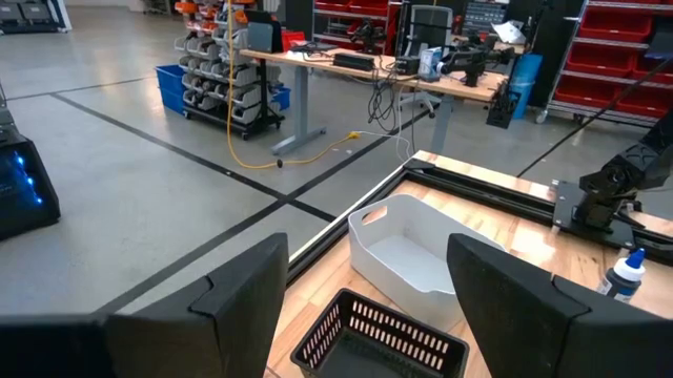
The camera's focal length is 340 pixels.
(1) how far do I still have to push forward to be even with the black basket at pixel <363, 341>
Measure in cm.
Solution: 22.7 cm
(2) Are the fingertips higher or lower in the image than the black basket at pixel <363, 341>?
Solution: higher
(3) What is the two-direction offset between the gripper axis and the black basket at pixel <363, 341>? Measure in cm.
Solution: 1.8 cm right, 25.5 cm down
